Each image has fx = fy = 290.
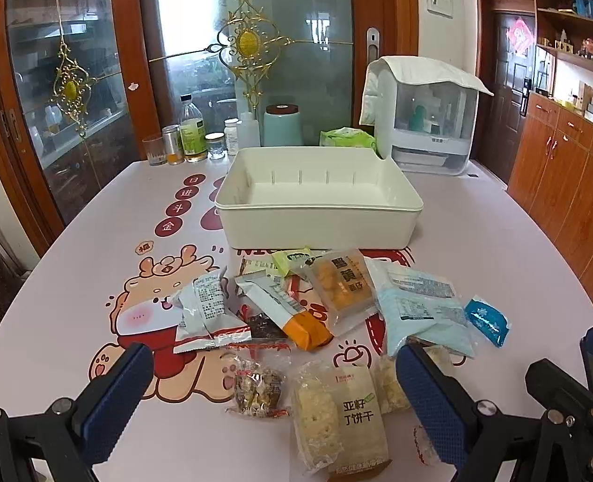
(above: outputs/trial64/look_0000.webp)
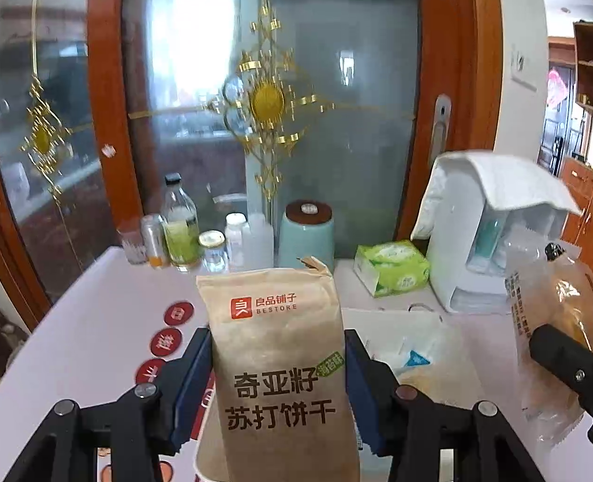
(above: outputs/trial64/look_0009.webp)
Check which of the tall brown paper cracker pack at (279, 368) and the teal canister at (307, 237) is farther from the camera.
The teal canister.
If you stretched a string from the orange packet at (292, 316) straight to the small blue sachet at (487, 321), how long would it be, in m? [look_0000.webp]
Roughly 0.262 m.
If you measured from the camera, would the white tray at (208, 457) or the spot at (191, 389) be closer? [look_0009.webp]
The spot at (191, 389).
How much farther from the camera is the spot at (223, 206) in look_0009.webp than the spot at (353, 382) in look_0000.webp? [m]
0.348 m.
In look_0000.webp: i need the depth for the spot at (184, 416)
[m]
Roughly 0.242 m.
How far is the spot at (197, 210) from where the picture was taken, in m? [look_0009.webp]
Roughly 0.621 m.
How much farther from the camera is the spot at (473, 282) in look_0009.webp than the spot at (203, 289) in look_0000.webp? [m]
0.116 m.
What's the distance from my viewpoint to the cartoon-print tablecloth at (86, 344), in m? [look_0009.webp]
Roughly 0.377 m.
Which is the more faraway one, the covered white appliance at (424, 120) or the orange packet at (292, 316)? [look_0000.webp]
The covered white appliance.
